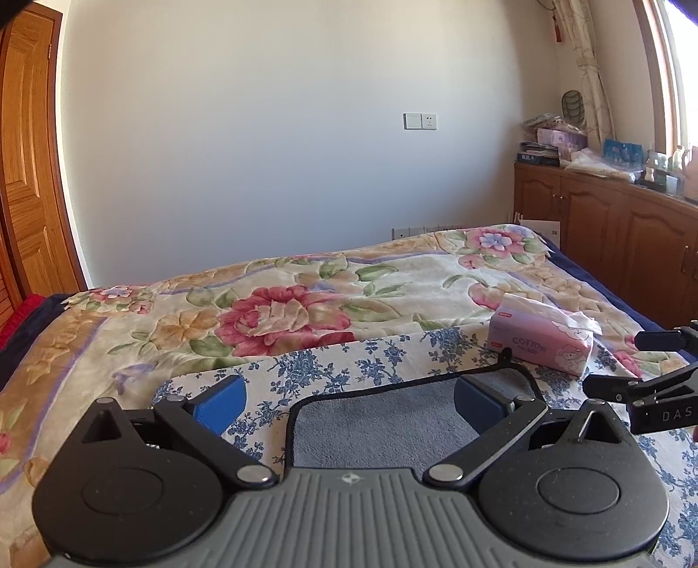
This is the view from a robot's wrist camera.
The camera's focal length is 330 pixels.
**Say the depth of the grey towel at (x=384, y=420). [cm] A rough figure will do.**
Looks like 35cm.

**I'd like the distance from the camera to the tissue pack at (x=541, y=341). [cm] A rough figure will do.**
About 39cm from the camera.

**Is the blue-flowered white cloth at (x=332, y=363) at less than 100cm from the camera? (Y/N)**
Y

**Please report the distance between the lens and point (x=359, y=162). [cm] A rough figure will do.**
Around 150cm.

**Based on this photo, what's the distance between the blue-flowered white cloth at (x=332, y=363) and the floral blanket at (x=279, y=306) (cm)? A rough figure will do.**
Best guess: 26cm.

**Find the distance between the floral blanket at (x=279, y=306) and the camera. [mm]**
It's 678mm away.

